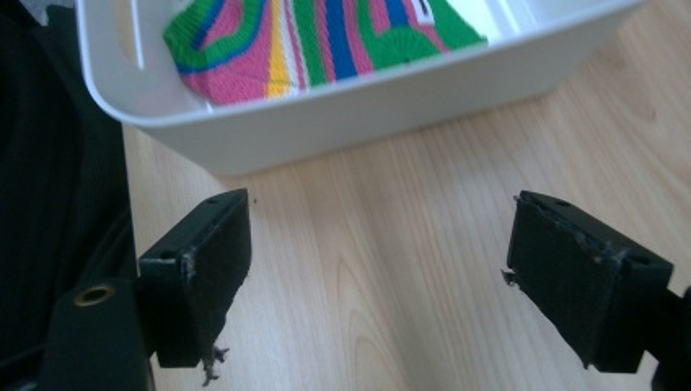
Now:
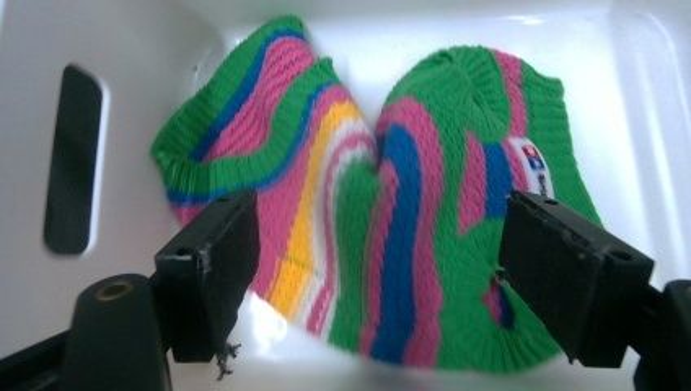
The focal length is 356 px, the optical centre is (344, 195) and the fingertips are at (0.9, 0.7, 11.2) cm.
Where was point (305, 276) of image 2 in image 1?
[285, 88]
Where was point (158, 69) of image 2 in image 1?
out of view
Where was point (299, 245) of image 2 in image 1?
[277, 68]
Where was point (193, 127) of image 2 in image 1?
[188, 27]
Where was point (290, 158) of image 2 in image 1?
[259, 26]
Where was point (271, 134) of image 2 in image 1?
[242, 17]
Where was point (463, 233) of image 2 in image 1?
[379, 35]
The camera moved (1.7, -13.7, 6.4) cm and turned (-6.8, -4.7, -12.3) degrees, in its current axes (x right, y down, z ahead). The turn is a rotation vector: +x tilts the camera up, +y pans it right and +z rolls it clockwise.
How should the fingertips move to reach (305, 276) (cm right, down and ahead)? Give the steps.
Match in image 1: (285, 88)
Lens distortion: small
With the camera's turn undone = (285, 88) rotated by (6.8, 4.7, 12.3) degrees = (342, 34)
Disparity in y = 34 - 276 = -242 px
Pixels from centre = 34 - 195 = -161 px
Depth = (focal length · move down - pixels from centre · move ahead) / disparity = (356 · (-13.7) - (-161) · 6.4) / (-242) = (-4877.2 - (-1030.4)) / (-242) = -3846.8 / (-242) = 15.9 cm
Right of the camera = (x - centre x) · depth / focal length = (305 - 344) · 15.9 / 356 = -1.7 cm
Down from the camera = (y - centre y) · depth / focal length = (276 - 195) · 15.9 / 356 = 3.6 cm
From the fingertips = (right, down, depth) - fingertips = (-1.7, 3.6, 15.9) - (0.9, 0.7, 11.2) = (-2.6, 2.9, 4.7) cm
Between the fingers? no
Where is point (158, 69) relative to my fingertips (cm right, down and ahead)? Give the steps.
Match in image 1: out of view, so can't triangulate
Depth by eye ≈ 17.3 cm
Right of the camera = (x - centre x) · depth / focal length = (158 - 344) · 17.3 / 356 = -9.0 cm
Down from the camera = (y - centre y) · depth / focal length = (69 - 195) · 17.3 / 356 = -6.1 cm
From the fingertips = (right, down, depth) - fingertips = (-9.0, -6.1, 17.3) - (0.9, 0.7, 11.2) = (-9.9, -6.8, 6.1) cm
Between the fingers? no
